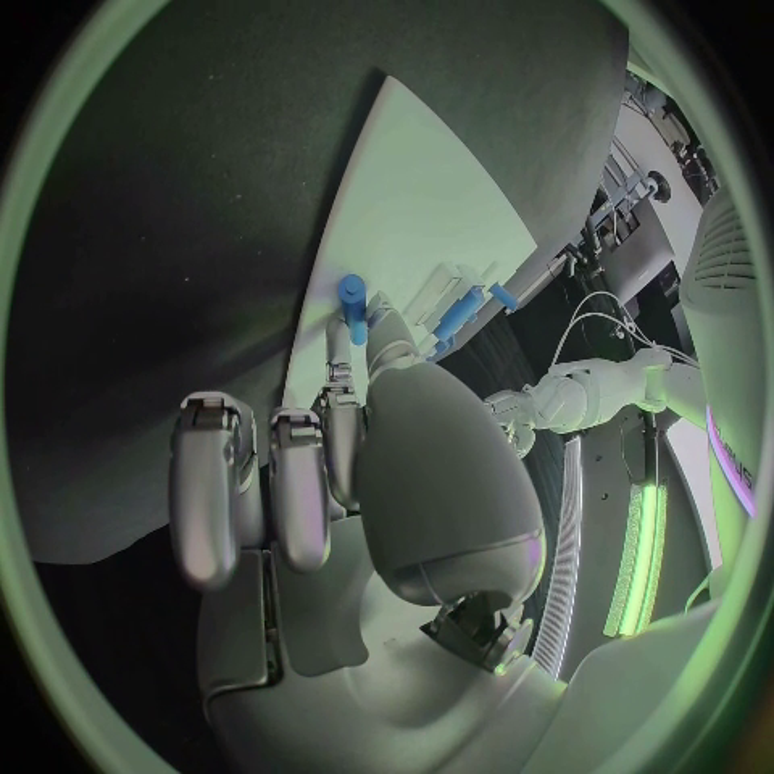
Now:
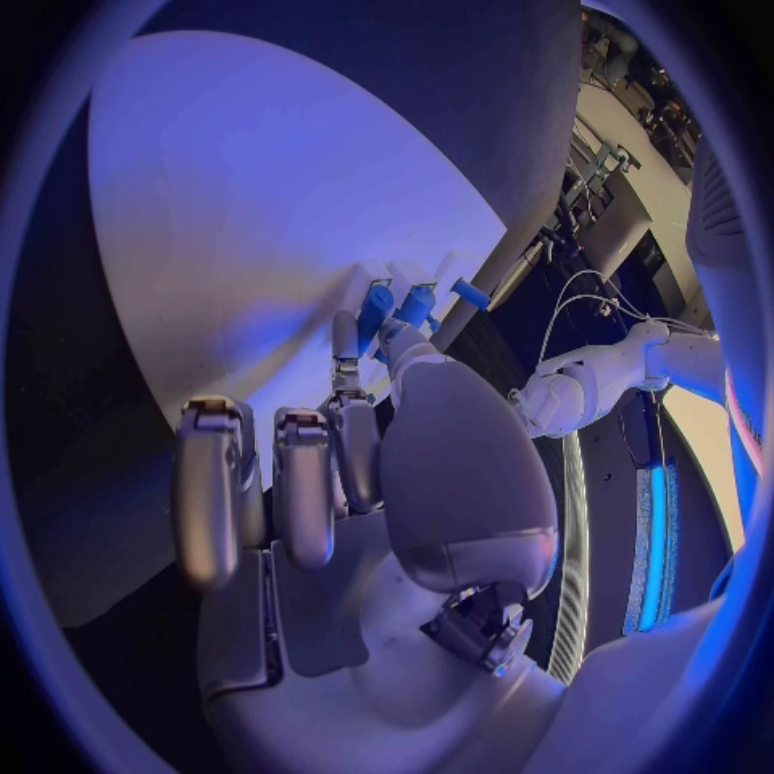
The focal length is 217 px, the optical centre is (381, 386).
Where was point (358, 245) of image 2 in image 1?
[447, 251]
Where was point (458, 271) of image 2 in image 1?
[497, 277]
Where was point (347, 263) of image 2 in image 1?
[438, 262]
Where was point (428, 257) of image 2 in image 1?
[480, 263]
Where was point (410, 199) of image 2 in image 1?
[482, 226]
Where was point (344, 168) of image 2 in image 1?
[458, 206]
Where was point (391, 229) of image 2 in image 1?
[466, 244]
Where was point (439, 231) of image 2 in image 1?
[491, 247]
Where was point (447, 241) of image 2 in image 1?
[494, 253]
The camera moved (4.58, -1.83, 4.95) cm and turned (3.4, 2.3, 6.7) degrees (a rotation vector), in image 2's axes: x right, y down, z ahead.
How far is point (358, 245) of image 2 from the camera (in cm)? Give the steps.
Same point in image 1: (447, 251)
Lens distortion: too large to triangulate
Depth ≈ 10.3 cm
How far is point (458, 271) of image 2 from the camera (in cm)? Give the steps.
Same point in image 1: (497, 277)
Lens distortion: too large to triangulate
Depth ≈ 22.4 cm
